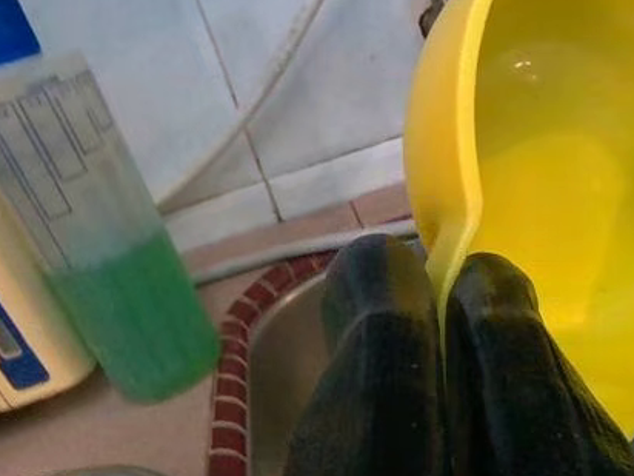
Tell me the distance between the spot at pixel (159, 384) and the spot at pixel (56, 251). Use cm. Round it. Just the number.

8

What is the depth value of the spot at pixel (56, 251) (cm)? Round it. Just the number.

30

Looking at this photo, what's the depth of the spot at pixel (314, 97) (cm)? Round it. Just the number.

46

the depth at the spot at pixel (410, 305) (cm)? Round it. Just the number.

8

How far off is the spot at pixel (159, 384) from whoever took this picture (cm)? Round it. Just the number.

33

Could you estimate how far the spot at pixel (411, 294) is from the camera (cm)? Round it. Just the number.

8

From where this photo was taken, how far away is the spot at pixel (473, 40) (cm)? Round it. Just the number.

9

